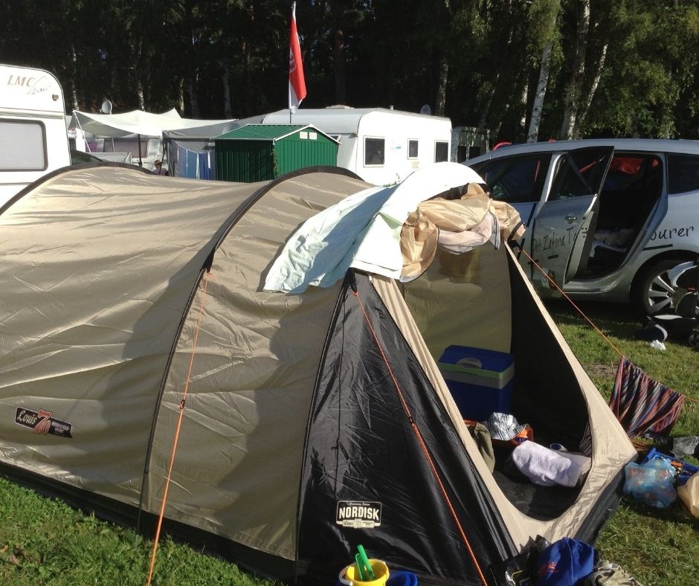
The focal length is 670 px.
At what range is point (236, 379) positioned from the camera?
3.22 m

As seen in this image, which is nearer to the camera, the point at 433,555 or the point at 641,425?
the point at 433,555

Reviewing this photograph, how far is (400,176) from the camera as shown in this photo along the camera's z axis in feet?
49.9

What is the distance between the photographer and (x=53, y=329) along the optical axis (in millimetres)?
3838

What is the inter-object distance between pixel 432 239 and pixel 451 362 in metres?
1.66

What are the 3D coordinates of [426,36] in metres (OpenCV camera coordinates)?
(1.90, -6.34, 16.41)

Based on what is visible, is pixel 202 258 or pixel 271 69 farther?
pixel 271 69

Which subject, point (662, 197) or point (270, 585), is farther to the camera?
point (662, 197)

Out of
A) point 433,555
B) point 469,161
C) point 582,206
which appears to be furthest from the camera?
point 469,161

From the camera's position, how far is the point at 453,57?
1619cm

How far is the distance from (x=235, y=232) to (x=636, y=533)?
2.66 meters

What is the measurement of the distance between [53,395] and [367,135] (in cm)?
1134

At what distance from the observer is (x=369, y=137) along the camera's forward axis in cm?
1425

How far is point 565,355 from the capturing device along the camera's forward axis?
4223 millimetres

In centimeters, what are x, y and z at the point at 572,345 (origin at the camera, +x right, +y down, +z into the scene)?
(213, 50, 636)

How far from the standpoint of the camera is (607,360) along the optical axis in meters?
6.00

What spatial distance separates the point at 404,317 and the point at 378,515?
0.90m

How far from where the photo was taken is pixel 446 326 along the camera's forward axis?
202 inches

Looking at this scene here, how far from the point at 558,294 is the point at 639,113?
13.1m

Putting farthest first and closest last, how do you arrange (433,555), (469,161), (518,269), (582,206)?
1. (469,161)
2. (582,206)
3. (518,269)
4. (433,555)

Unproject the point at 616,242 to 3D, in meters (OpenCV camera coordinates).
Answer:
(3.00, -0.57, 7.45)

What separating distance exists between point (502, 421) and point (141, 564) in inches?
88.6

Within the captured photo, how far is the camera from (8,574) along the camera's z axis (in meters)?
3.19
